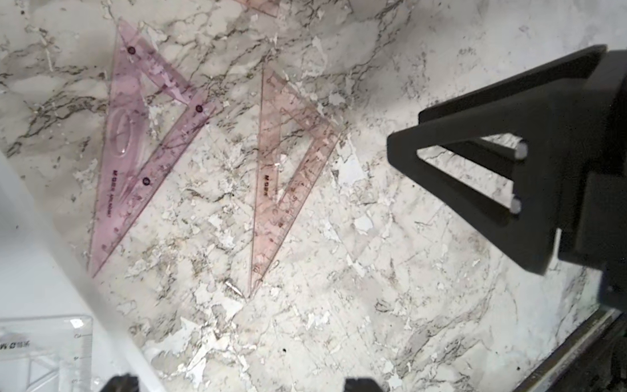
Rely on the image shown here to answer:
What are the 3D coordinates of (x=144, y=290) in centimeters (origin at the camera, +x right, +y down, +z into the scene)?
(-9.3, 4.9, 19.9)

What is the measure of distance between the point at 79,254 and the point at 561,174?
20.9cm

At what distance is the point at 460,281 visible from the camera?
0.330m

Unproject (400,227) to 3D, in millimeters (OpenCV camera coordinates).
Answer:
(59, 20, 298)

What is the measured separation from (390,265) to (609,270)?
0.505 ft

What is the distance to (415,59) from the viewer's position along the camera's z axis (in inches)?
12.05

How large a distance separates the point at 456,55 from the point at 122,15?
0.255 metres

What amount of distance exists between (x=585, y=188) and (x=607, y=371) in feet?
1.132

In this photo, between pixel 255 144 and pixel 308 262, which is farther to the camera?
pixel 308 262

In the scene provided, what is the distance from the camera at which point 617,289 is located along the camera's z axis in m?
0.147

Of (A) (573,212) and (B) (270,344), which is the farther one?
(B) (270,344)

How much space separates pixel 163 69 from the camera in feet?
0.664

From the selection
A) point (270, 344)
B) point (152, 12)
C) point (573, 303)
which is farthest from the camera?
point (573, 303)

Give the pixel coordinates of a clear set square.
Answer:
(19,349)

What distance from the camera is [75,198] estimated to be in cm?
17.9

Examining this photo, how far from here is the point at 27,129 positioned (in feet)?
0.547

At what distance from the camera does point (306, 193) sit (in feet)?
0.836

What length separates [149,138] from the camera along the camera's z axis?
199 mm
